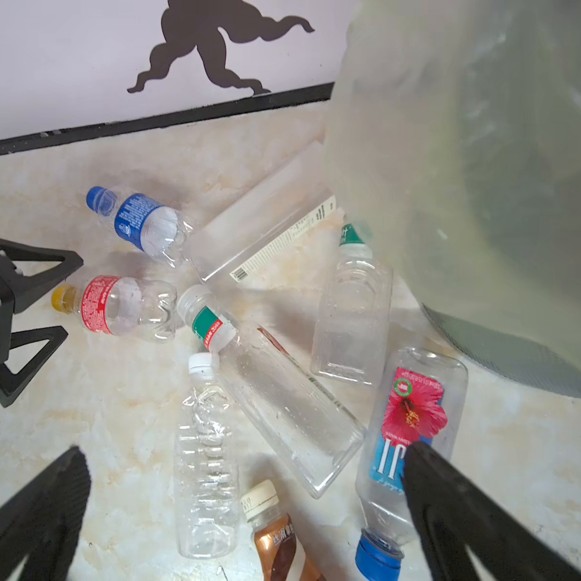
distance gripper fingertips→the brown Nescafe bottle? Tell me briefly. Answer: roughly 22.9cm
